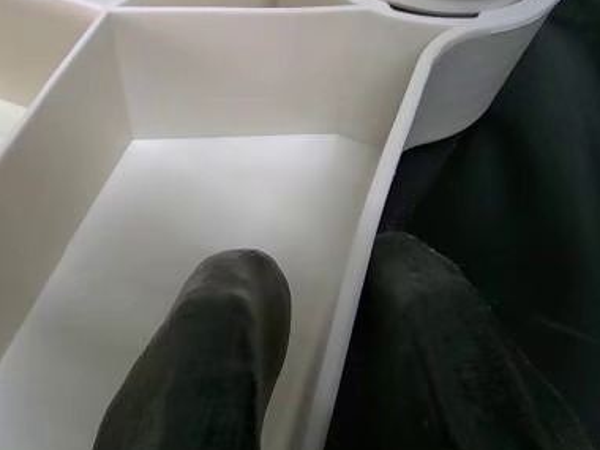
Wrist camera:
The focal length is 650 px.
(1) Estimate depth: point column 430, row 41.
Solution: 12.5 centimetres
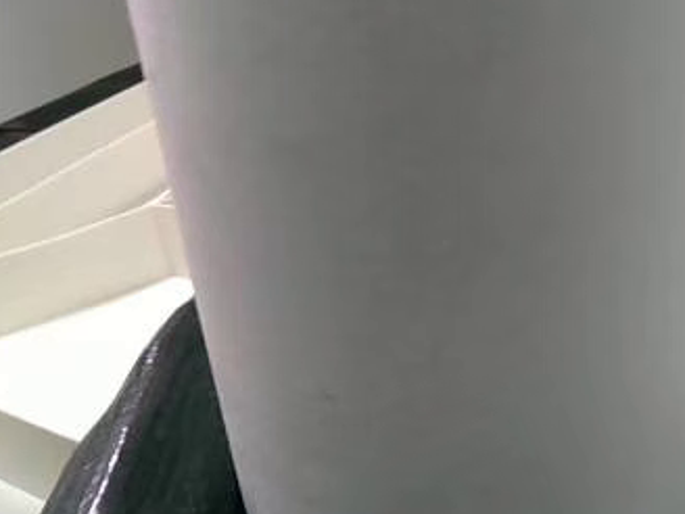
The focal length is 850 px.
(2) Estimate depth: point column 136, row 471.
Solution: 6.1 centimetres
